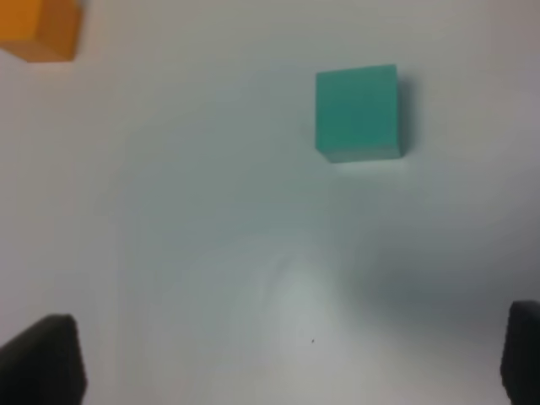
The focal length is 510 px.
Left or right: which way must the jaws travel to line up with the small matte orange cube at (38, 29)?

Left.

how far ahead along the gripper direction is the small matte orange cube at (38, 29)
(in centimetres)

26.9cm.

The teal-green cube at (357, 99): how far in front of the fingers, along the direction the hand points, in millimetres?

169mm.

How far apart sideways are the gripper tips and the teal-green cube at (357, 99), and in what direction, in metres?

Right by 0.043m.

